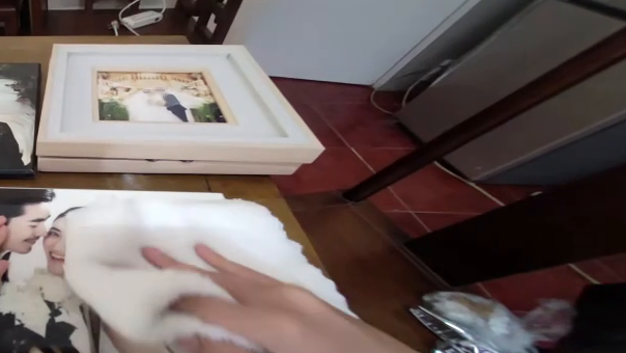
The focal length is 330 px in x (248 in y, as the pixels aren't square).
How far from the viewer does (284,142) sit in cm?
38.1

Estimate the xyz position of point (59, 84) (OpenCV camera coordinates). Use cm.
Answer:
(-22.5, -14.4, 31.8)

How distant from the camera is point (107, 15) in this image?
107.0cm

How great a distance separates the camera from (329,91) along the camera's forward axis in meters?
2.552

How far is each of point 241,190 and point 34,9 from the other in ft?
2.835

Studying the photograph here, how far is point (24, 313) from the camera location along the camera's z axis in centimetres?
17.3

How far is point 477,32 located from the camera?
2371 mm

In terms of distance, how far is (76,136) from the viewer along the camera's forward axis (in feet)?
0.898

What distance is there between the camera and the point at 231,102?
42.2 centimetres

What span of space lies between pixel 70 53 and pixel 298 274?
402mm

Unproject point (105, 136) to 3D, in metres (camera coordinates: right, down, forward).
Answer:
(-0.152, -0.054, 0.293)

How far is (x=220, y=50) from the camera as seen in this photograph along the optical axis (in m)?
0.501

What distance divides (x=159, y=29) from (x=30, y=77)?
95.0 cm

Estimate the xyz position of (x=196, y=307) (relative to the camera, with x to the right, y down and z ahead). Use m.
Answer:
(-0.041, 0.085, 0.174)

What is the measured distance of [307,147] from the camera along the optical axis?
15.18 inches
